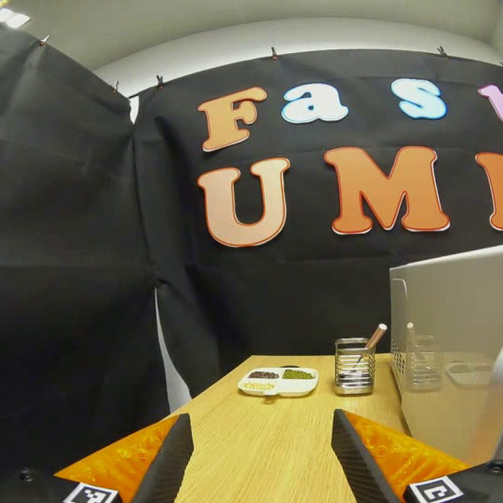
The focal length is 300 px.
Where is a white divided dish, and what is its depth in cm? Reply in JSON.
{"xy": [283, 387], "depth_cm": 56.6}
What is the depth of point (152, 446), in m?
0.105
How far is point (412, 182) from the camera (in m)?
0.774
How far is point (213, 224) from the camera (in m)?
0.984
